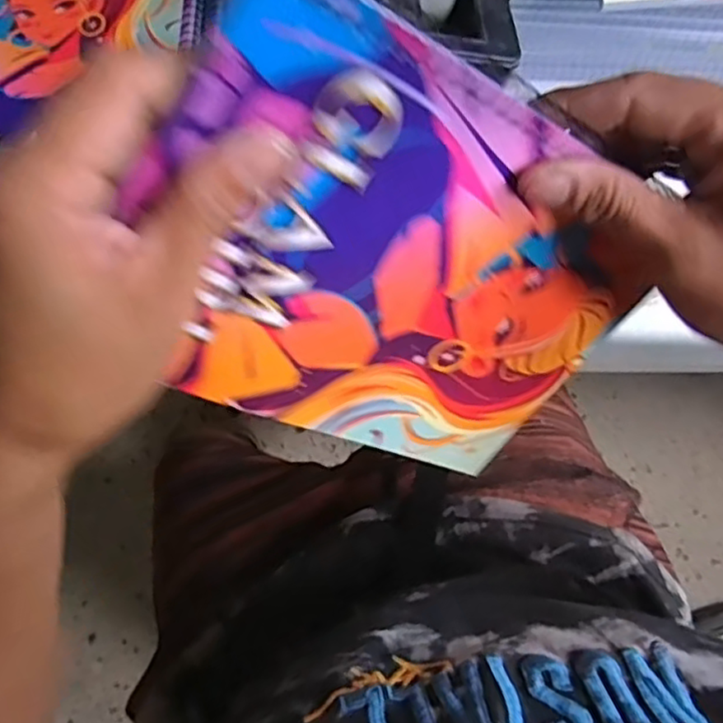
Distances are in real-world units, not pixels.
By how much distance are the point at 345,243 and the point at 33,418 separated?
10.3cm

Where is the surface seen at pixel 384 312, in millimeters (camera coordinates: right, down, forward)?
(8, -18, 235)

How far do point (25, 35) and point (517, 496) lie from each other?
0.435 metres

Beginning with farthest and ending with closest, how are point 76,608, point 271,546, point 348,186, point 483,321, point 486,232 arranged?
point 76,608
point 271,546
point 483,321
point 486,232
point 348,186

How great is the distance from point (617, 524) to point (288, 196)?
1.240ft

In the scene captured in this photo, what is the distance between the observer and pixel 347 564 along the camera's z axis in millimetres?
432

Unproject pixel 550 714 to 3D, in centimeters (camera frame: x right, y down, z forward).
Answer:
(6.8, 12.7, 24.6)

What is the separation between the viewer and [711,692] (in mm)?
253

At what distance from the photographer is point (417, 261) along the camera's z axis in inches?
8.76

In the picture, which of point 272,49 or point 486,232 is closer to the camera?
point 272,49

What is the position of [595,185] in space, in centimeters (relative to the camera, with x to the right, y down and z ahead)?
(7.1, -5.4, 19.9)

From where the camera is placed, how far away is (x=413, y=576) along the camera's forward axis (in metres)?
0.419

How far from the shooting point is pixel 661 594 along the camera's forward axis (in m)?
0.436

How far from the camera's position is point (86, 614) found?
116.7 cm

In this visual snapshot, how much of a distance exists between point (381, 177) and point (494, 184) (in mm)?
38

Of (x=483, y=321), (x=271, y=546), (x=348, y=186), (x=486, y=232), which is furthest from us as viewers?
(x=271, y=546)

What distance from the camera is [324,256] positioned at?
0.211 meters

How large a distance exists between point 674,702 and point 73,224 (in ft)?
0.850

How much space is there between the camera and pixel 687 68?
1.308ft

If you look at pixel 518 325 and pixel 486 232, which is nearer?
pixel 486 232

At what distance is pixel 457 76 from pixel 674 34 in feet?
0.863

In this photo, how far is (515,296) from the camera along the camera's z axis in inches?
9.71

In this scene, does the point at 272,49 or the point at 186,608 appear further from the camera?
the point at 186,608
